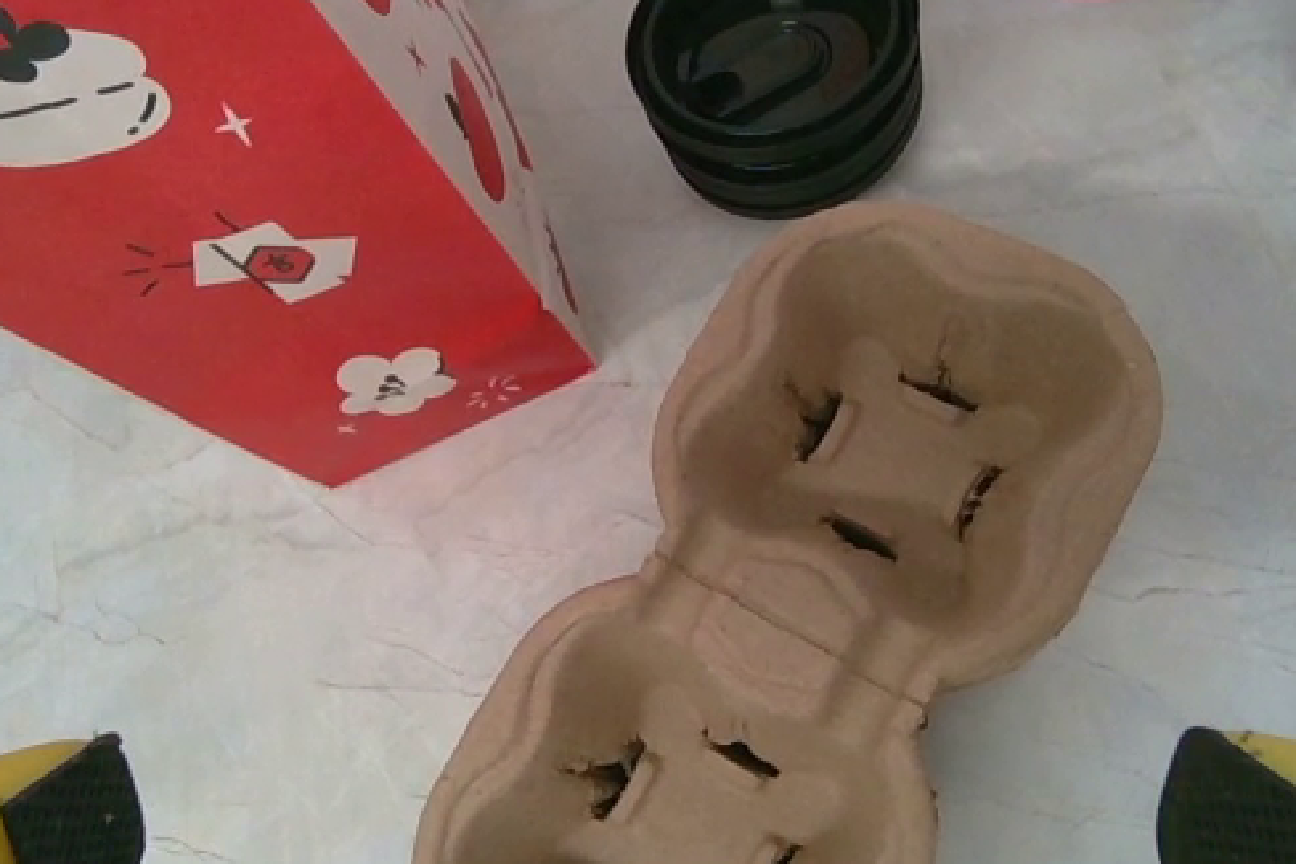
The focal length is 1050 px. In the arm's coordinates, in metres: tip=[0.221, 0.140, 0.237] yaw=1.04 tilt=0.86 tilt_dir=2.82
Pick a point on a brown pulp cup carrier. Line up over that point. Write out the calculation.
Brown pulp cup carrier: at (817, 608)
Spot straight below the gripper: (822, 802)
Gap right in the image ≈ 0.005 m
Gap up in the image ≈ 0.040 m
Image right, in the arm's axes = (cos(yaw), sin(yaw)) = (cos(1.04), sin(1.04)) = (0.506, 0.862)
Image up, in the arm's axes = (-sin(yaw), cos(yaw)) = (-0.862, 0.506)
Move = gap right × image right + gap up × image up = 0.005 × (0.506, 0.862) + 0.040 × (-0.862, 0.506) = (-0.032, 0.025) m
New position = tip + move = (0.221, 0.140) + (-0.032, 0.025) = (0.189, 0.165) m
Distance to move = √((-0.032)² + 0.025²) = 0.041 m
Lined up before the move (within 0.02 m)? 0.041 ≥ 0.02, so no
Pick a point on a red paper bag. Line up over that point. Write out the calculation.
Red paper bag: at (115, 78)
Spot straight below the gripper: (822, 802)
Gap right in the image ≈ -0.106 m
Gap up in the image ≈ 0.125 m
Image right, in the arm's axes = (cos(yaw), sin(yaw)) = (cos(1.04), sin(1.04)) = (0.506, 0.862)
Image up, in the arm's axes = (-sin(yaw), cos(yaw)) = (-0.862, 0.506)
Move = gap right × image right + gap up × image up = -0.106 × (0.506, 0.862) + 0.125 × (-0.862, 0.506) = (-0.161, -0.028) m
New position = tip + move = (0.221, 0.140) + (-0.161, -0.028) = (0.060, 0.112) m
Distance to move = √((-0.161)² + (-0.028)²) = 0.163 m
Lined up before the move (within 0.02 m)? 0.163 ≥ 0.02, so no
